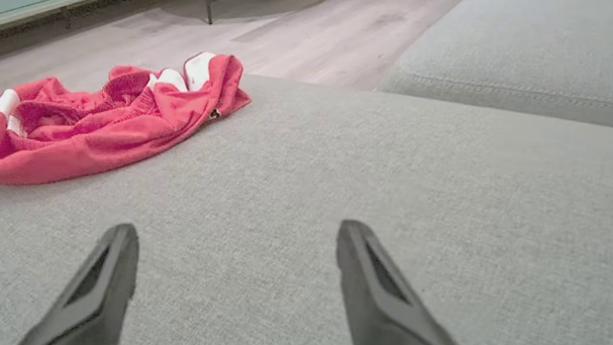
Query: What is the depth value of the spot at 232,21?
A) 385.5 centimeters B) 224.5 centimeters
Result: B)
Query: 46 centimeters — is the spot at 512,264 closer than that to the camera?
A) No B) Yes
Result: B)
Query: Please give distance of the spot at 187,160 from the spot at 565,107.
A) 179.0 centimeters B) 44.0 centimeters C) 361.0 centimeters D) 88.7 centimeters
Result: B)
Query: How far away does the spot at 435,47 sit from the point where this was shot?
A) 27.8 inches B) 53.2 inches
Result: A)
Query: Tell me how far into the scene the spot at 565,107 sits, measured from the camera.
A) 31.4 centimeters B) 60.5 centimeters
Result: B)
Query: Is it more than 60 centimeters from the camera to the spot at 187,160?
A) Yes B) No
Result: B)
